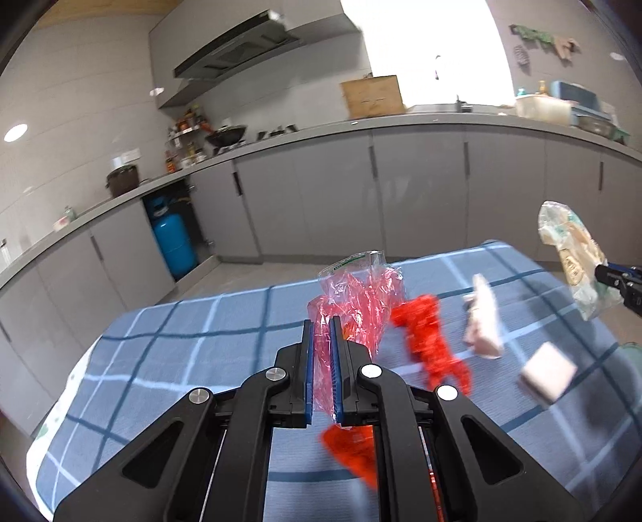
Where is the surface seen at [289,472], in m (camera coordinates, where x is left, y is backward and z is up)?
(0.025, -0.162, -0.185)

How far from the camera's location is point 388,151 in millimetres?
995

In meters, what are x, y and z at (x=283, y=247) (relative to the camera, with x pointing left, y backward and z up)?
(0.216, -1.520, 0.101)

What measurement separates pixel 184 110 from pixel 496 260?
2.664 meters

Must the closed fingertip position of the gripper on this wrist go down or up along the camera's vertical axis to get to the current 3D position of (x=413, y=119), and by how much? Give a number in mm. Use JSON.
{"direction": "up", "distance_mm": 644}

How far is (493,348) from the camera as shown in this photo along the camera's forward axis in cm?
21.0

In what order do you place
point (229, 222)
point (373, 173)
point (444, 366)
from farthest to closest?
1. point (229, 222)
2. point (373, 173)
3. point (444, 366)

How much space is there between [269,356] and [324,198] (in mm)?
1051

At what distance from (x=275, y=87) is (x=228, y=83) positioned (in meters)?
0.496

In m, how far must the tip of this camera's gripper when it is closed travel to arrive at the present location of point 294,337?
0.203

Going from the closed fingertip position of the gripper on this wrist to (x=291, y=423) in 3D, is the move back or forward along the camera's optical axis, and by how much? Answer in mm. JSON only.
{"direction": "back", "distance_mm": 65}

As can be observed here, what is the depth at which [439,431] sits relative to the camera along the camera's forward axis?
0.053m

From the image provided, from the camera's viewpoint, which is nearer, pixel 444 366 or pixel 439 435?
pixel 439 435

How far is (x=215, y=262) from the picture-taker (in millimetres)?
1845

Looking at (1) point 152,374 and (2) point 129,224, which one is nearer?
(1) point 152,374

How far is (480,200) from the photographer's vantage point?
0.924 meters

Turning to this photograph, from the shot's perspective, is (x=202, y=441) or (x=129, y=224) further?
(x=129, y=224)

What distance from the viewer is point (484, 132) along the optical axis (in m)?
0.763

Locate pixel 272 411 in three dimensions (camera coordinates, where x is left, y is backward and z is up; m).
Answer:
(0.014, -0.065, -0.045)

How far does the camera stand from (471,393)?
18.9 cm

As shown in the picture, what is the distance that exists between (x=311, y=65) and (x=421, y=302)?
70.73 inches

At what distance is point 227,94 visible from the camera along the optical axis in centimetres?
165.2

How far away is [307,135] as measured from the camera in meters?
1.089

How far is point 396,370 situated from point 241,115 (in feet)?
6.960

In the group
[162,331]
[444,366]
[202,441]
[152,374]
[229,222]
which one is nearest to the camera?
[202,441]

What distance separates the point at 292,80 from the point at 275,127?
16.05 inches

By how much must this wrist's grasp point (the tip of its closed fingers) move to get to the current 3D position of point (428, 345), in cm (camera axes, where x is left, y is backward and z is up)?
(-11.2, -9.4, -4.8)
